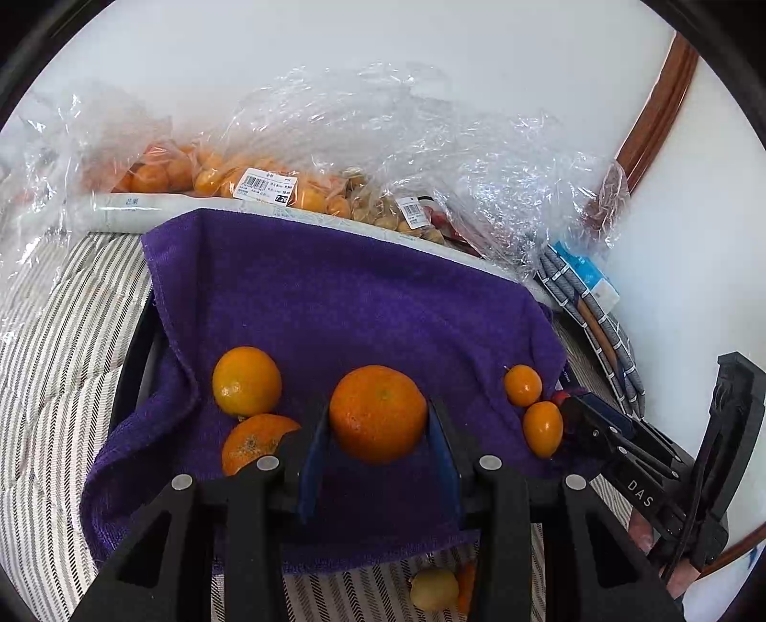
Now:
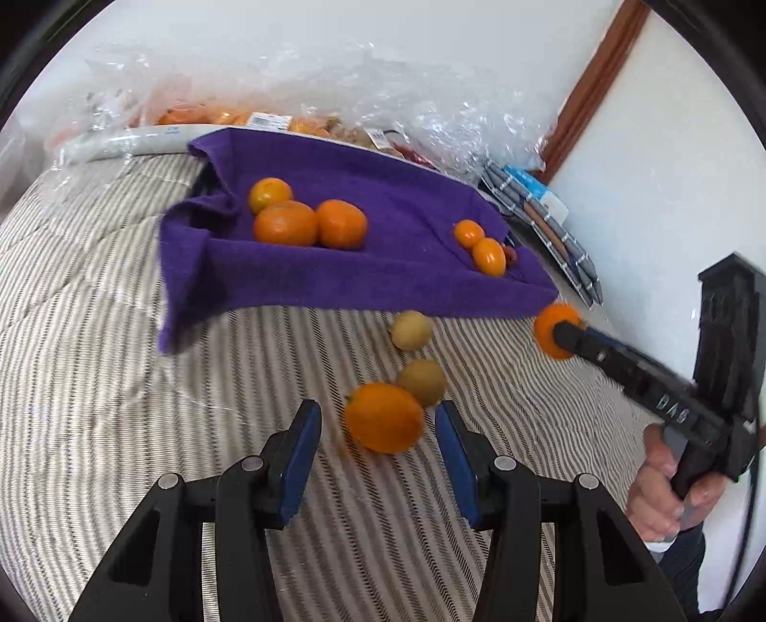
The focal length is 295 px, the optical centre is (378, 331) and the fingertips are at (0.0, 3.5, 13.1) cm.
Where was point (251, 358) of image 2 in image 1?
out of view
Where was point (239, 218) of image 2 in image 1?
[201, 413]
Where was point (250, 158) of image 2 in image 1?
[226, 263]
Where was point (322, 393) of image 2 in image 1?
out of view
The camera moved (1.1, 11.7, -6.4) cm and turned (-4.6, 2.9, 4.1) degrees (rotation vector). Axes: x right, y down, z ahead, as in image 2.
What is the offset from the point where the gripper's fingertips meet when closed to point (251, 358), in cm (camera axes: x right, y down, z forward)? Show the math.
Match in image 1: out of view, so can't triangulate
Estimated depth ≈ 13.9 cm
Right of the camera ≈ -6.4 cm
Down from the camera ≈ 1.4 cm
From the fingertips = (right, down, depth) - fingertips = (-6.4, 1.4, 13.9) - (0.0, 3.5, 13.1) = (-6.4, -2.1, 0.8) cm
Would the fingertips close on that exact spot? no
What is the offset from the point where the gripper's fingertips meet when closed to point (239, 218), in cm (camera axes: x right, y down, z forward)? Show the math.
Match in image 1: (201, 413)
Lens distortion: too large to triangulate
Estimated depth ≈ 18.8 cm
Right of the camera ≈ -10.2 cm
Down from the camera ≈ -8.3 cm
From the fingertips = (right, down, depth) - fingertips = (-10.2, -8.3, 18.8) - (0.0, 3.5, 13.1) = (-10.2, -11.8, 5.7) cm
Would the fingertips close on that exact spot? no
